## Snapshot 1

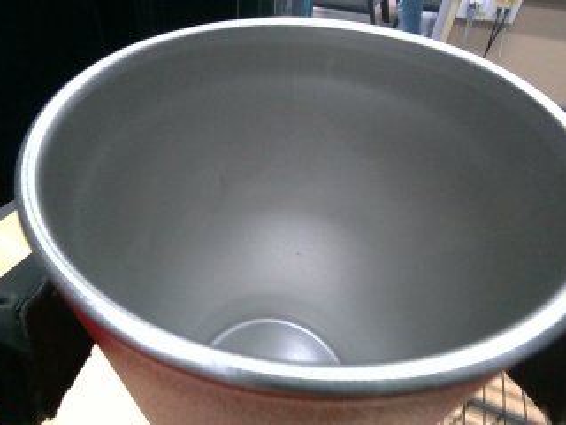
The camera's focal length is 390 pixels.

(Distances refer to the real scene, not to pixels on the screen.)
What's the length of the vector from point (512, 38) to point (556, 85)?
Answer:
Straight line: 0.22 m.
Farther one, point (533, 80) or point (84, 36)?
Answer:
The more distant is point (533, 80).
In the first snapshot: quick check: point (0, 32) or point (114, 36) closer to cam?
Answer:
That would be point (0, 32).
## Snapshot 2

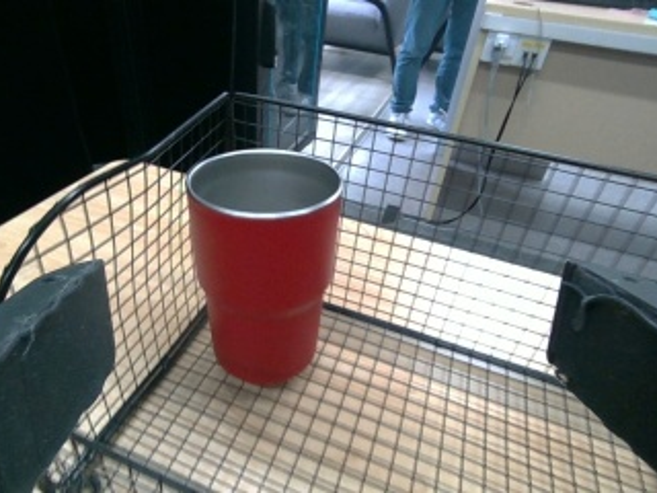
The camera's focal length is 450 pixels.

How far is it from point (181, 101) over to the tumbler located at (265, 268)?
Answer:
roughly 1.28 m
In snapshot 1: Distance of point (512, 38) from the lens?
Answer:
Point (512, 38) sits about 1.33 m away.
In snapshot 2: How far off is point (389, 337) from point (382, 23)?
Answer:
About 3.00 m, straight-line.
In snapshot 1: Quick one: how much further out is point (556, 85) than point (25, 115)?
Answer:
0.32 m farther.
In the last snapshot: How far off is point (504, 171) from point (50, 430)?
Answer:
Close to 2.08 m.
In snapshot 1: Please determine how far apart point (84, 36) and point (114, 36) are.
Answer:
Just about 0.12 m.
